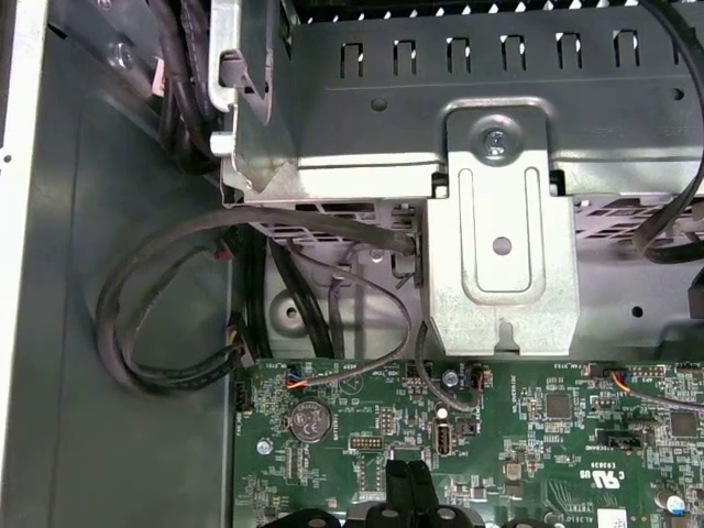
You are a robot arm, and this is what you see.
The coin battery sits, compared with the metal bracket, to the left in the photo.
the depth move for the metal bracket to reach the coin battery, relative to the camera, is farther
Toward the metal bracket, the coin battery must move in the image in this vertical direction: up.
